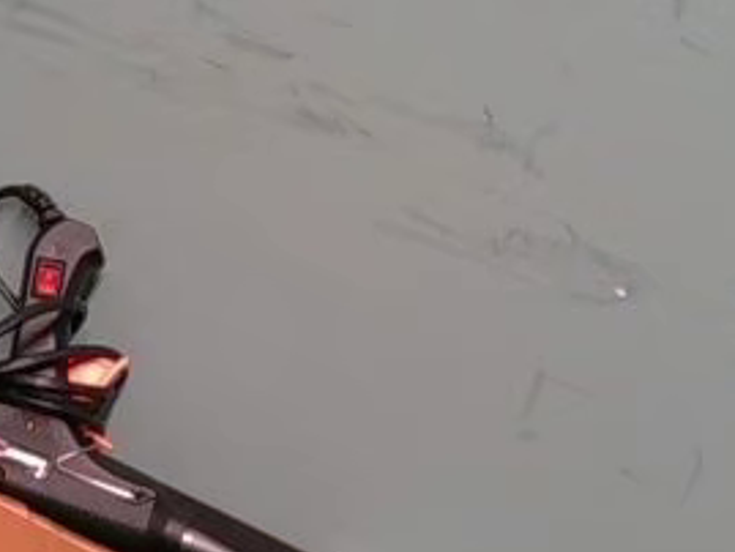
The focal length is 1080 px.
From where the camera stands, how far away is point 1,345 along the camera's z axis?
402 mm

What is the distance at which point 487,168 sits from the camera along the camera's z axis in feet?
1.24

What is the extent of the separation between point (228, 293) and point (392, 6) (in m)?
0.12

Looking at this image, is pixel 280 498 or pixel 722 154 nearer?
pixel 722 154

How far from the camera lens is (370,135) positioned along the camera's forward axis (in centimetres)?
38.2

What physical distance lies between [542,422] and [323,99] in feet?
0.46

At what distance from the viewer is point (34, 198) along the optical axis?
40.3cm

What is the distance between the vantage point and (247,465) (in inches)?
16.64

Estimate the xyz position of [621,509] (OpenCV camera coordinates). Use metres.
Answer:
(0.092, 0.086, 0.403)

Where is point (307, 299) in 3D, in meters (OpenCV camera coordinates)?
(-0.023, 0.009, 0.401)

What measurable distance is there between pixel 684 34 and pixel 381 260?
4.71 inches

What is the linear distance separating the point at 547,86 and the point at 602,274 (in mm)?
66

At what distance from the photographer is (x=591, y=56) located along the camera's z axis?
14.40 inches

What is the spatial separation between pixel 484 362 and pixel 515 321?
0.061ft

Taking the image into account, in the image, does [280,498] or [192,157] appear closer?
[192,157]

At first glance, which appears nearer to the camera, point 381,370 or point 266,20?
point 266,20

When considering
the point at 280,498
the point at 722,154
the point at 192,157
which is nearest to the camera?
the point at 722,154

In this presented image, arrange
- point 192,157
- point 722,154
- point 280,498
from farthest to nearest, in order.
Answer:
point 280,498 → point 192,157 → point 722,154

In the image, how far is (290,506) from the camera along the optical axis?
424mm

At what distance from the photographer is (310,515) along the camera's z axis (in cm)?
42.4

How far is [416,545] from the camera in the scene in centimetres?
42.0

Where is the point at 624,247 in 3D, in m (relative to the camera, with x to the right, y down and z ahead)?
(0.084, -0.009, 0.379)

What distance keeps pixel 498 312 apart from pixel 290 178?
0.287ft
